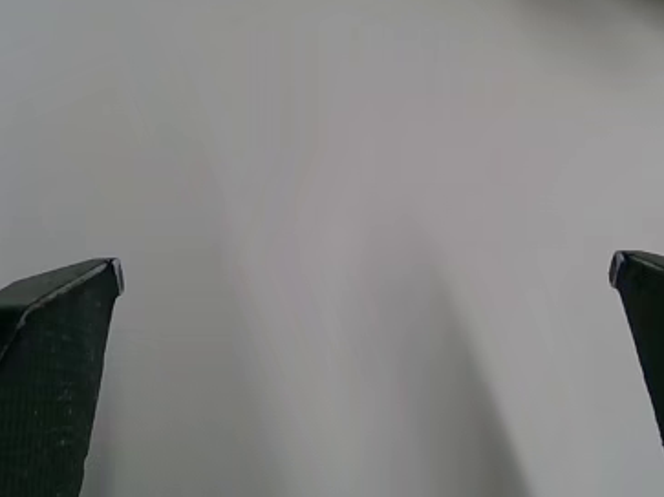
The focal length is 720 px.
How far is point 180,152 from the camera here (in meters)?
0.185

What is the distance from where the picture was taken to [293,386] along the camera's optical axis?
14.7 cm

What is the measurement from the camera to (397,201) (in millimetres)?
172

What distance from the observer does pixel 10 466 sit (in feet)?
0.222

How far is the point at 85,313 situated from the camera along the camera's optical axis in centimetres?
8.9

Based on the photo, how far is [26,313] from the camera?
0.075 meters

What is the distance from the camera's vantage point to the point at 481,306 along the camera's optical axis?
15.4 centimetres

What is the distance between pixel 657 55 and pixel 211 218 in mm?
131

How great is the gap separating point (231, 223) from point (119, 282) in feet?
0.199

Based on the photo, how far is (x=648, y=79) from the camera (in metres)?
0.194

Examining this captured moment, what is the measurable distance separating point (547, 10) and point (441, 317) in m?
0.109

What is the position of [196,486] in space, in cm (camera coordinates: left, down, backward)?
(2.5, 4.4, -13.4)

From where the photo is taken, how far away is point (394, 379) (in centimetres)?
14.6

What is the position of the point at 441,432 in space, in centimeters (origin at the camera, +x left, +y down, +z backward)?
(-2.1, 3.5, -13.9)

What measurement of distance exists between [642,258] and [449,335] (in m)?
0.060

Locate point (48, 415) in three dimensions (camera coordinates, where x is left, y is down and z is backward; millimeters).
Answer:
(30, 18, -76)
